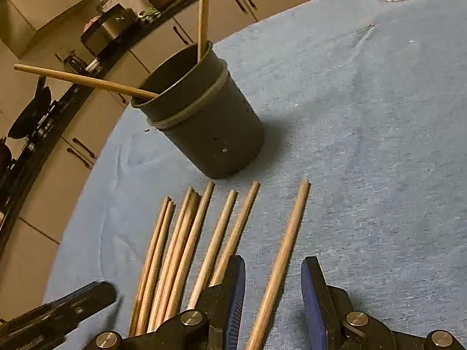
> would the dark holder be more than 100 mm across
No.
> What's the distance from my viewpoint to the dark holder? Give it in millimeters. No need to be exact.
Approx. 198 mm.
